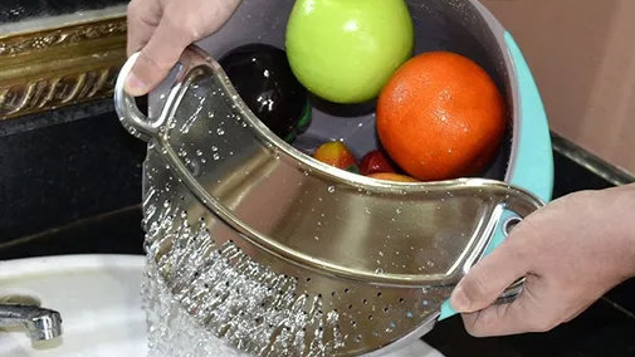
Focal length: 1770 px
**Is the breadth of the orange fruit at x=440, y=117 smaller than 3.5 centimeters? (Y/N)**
N

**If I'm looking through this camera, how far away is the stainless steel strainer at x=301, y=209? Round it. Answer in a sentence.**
Relative to the camera, the stainless steel strainer at x=301, y=209 sits at a depth of 101 centimeters.

